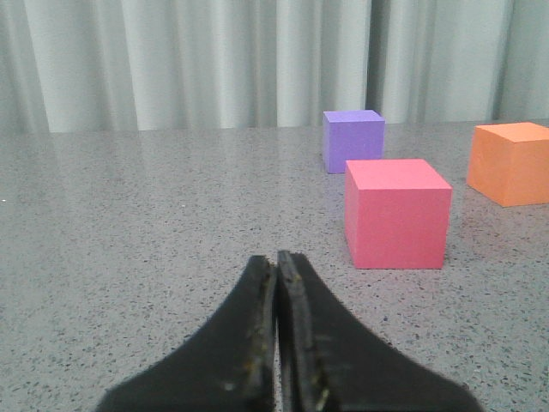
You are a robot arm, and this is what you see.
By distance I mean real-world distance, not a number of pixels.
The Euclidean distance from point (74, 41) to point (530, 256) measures 26.6in.
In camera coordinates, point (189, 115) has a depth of 28.9in.
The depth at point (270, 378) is 2.9in.
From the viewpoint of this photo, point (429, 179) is 11.3in away.
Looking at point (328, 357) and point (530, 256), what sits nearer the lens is point (328, 357).
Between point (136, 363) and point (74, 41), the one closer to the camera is point (136, 363).
